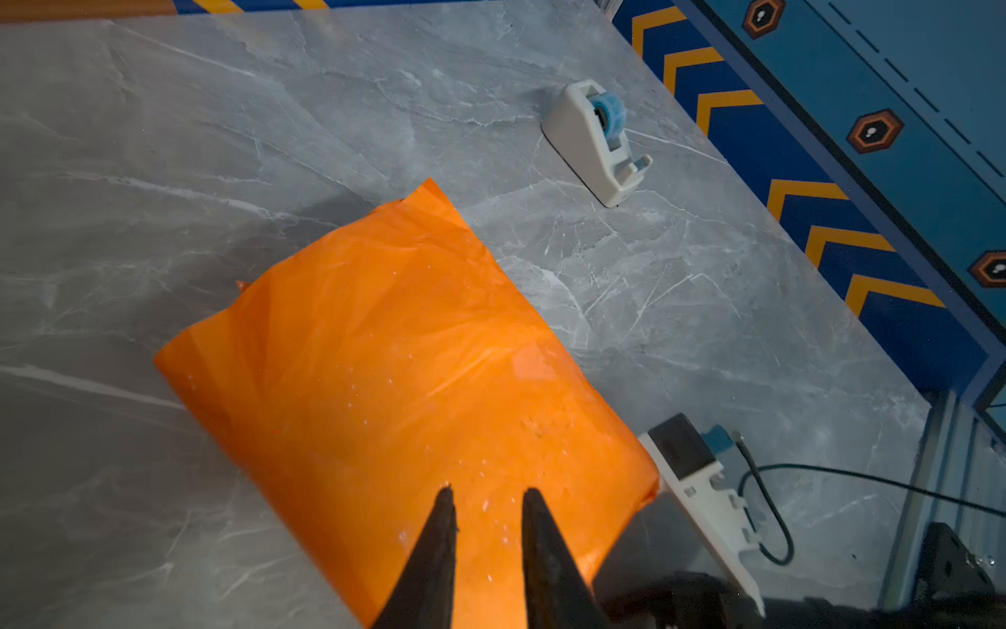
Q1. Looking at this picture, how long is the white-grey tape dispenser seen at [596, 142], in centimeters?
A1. 11.6 cm.

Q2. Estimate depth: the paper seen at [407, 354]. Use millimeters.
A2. 169 mm.

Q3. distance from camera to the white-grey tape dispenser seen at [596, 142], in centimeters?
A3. 35.1 cm.

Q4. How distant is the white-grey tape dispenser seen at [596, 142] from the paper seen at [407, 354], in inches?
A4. 11.5 in.

